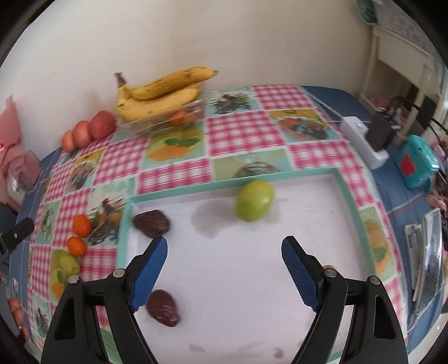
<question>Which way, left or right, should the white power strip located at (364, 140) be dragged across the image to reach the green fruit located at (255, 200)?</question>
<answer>left</answer>
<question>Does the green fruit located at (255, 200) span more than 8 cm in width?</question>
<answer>no</answer>
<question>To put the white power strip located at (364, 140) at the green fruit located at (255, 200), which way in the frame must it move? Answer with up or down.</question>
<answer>down</answer>
